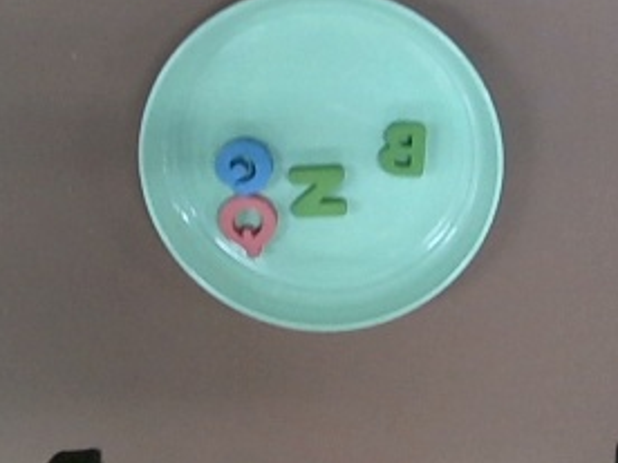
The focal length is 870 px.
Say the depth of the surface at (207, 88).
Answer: Close to 47.9 centimetres.
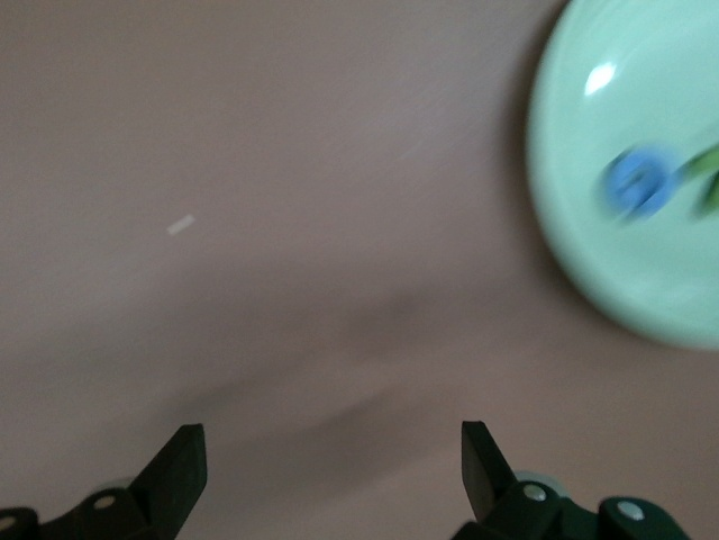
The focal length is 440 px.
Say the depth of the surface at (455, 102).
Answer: Close to 20.9 centimetres.
